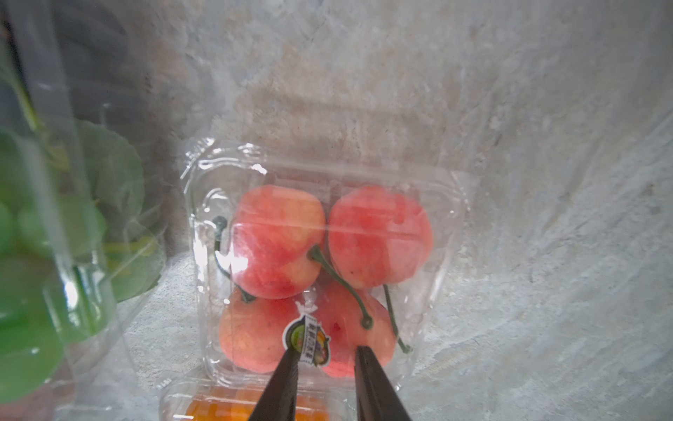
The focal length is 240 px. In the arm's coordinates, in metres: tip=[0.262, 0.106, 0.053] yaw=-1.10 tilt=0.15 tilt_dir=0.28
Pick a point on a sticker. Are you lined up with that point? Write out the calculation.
Sticker: at (307, 340)
Where the gripper would land: (327, 349)
Offset right in the image ≈ -0.008 m
Offset up in the image ≈ 0.005 m
Image right, in the arm's axes = (cos(yaw), sin(yaw)) = (cos(-1.10), sin(-1.10)) = (0.454, -0.891)
Image up, in the arm's axes = (-sin(yaw), cos(yaw)) = (0.891, 0.454)
Move = offset right × image right + offset up × image up = -0.008 × (0.454, -0.891) + 0.005 × (0.891, 0.454) = (0.001, 0.009) m
New position = tip + move = (0.262, 0.106) + (0.001, 0.009) = (0.263, 0.115) m
Length of the move = √(0.001² + 0.009²) = 0.009 m
Lined up (within 0.02 m)? 0.009 < 0.02, so yes
